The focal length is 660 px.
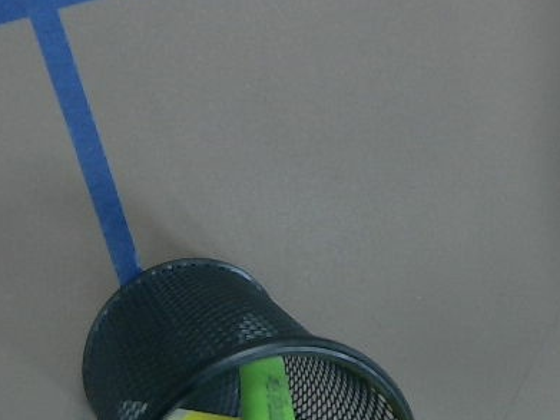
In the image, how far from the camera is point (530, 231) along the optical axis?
323 mm

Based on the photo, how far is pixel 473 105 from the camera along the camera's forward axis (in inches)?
11.73

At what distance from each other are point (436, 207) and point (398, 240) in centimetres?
2.3

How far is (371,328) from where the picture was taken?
0.30 meters

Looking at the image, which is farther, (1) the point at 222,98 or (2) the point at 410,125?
(2) the point at 410,125

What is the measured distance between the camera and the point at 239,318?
8.42 inches

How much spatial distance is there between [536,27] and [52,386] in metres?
0.26

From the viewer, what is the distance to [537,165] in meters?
0.32

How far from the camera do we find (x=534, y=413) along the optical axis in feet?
1.14

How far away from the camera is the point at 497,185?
0.31m

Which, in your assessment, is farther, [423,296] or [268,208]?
[423,296]

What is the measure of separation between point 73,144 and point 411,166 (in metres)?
0.14

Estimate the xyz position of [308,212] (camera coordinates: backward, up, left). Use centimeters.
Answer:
(-27.9, -0.1, -1.2)

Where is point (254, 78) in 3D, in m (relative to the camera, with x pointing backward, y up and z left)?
(-0.258, 0.052, 0.010)

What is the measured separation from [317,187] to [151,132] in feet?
0.24

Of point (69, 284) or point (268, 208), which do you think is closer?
point (69, 284)

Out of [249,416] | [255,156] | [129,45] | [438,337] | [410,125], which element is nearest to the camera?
[249,416]

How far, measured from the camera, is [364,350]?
0.989ft

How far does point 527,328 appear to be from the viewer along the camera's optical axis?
13.17 inches

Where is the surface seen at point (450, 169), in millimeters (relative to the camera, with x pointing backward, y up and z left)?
(-300, 18, -75)

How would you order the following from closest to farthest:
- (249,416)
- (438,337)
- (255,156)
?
(249,416), (255,156), (438,337)

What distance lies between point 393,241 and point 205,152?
95mm

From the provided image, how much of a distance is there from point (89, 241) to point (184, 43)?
83 millimetres
